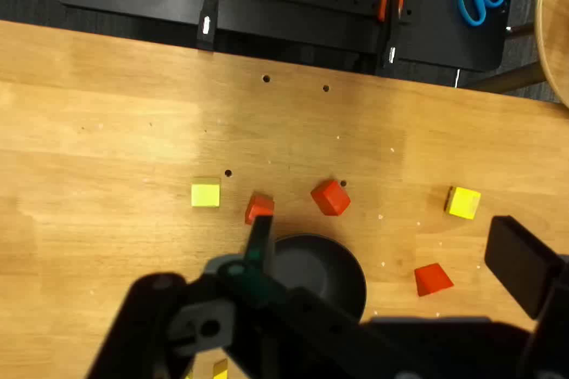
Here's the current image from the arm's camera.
What does the red wedge measure across?
Answer:
4.7cm
Tell me the distance between the camera and the red wedge.
Answer:
58.8cm
